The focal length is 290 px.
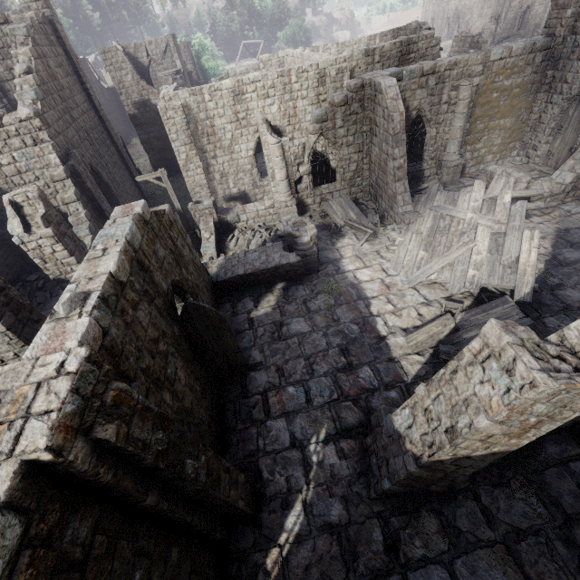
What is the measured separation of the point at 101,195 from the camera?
16.0m

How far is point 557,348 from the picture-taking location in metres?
4.99

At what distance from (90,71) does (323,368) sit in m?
52.7

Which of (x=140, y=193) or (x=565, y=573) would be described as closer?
(x=565, y=573)

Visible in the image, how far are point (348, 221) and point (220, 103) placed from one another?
10.0 m

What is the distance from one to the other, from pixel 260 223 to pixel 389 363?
11498 mm

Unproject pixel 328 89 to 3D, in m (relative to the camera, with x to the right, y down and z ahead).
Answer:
(2.25, -11.73, 16.95)

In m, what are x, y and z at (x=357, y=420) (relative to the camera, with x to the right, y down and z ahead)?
(1.93, 3.74, 8.28)

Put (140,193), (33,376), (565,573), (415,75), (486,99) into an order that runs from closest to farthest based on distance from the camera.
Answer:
(33,376)
(565,573)
(415,75)
(486,99)
(140,193)

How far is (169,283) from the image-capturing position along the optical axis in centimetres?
758

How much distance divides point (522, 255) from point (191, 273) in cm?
1172

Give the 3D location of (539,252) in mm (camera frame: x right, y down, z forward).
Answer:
(10392, -1565, 12070)

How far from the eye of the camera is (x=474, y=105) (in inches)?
614

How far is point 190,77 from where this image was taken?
30.8 m

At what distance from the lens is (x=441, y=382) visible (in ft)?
19.1

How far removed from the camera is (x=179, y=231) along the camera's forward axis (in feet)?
31.9

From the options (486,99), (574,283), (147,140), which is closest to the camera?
(574,283)

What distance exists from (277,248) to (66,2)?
10922 centimetres

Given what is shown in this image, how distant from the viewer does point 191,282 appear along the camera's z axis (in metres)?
9.64

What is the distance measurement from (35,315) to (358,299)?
35.6 ft

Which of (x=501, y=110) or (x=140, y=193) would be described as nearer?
(x=501, y=110)

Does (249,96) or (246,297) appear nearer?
(246,297)

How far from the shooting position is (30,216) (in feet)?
36.0
